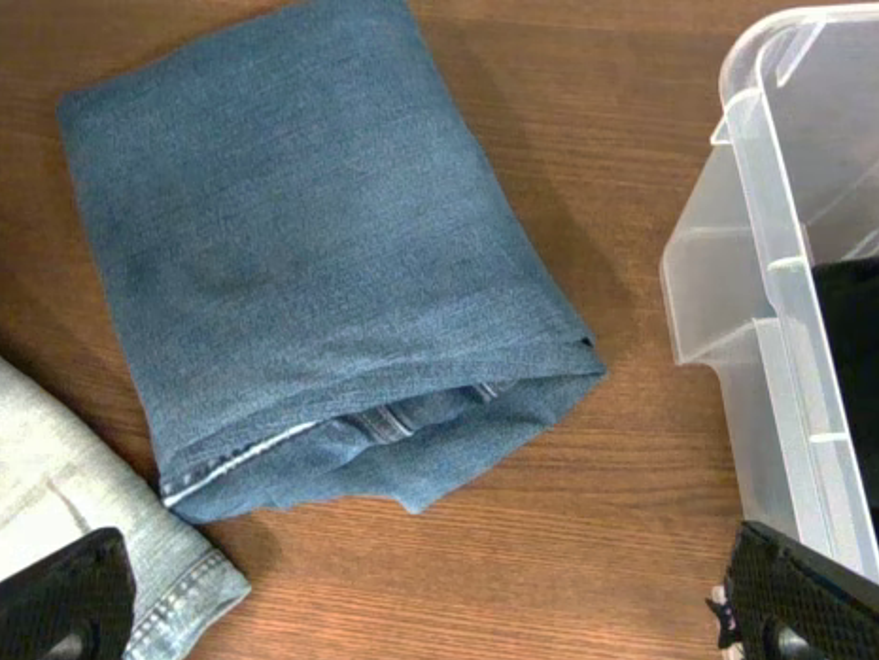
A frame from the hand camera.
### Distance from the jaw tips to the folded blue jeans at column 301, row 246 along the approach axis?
19.1 centimetres

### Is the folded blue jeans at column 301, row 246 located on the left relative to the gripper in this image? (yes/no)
Yes

